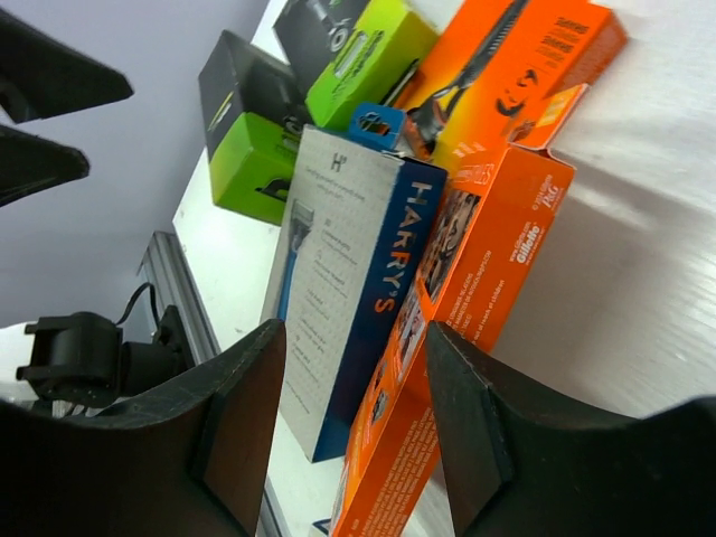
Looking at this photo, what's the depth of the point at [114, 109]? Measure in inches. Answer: 24.1 inches
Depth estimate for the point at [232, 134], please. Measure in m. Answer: 0.312 meters
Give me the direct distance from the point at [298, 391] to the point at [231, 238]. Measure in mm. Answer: 297 millimeters
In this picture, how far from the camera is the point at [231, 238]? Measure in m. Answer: 0.508 meters
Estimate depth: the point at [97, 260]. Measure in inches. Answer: 28.1 inches
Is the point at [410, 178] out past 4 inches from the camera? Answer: Yes
